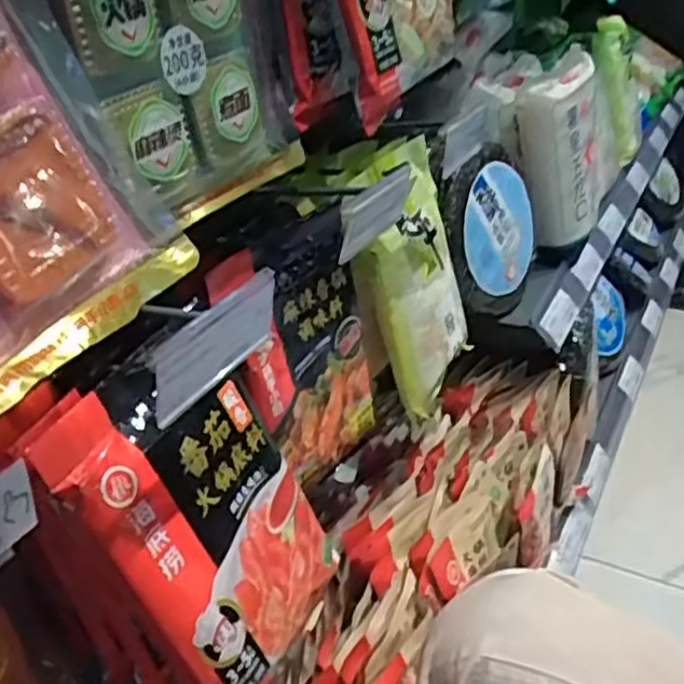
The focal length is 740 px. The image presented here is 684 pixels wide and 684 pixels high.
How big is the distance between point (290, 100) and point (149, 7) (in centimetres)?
14.4

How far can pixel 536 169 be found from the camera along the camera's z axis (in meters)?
0.935

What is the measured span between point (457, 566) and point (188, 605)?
364 mm

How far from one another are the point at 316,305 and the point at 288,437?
108mm

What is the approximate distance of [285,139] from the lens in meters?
0.500

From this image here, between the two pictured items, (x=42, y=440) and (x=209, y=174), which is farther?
(x=209, y=174)

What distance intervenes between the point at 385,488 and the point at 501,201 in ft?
1.183

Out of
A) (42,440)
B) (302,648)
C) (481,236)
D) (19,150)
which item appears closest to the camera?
(19,150)

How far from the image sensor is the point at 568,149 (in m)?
0.960

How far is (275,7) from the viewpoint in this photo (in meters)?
0.475

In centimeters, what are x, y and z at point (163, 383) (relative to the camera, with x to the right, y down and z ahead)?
(-8.6, 2.0, 35.4)

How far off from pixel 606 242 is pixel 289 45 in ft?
2.614

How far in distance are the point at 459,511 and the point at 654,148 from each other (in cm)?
112.7

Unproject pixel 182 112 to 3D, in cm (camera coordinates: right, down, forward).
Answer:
(-8.9, -12.8, 40.5)

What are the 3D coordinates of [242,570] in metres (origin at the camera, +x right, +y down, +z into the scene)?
(-0.064, 0.145, 0.474)

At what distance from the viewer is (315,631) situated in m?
0.660

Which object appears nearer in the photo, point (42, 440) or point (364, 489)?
point (42, 440)

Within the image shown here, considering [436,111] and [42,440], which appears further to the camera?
[436,111]

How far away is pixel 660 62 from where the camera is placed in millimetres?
1840

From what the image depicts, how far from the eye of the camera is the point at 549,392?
0.942 metres

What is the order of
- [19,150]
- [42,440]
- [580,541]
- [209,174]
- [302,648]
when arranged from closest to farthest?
[19,150] → [42,440] → [209,174] → [302,648] → [580,541]

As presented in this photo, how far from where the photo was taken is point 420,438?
0.878 meters

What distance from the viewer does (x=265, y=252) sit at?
0.563 metres
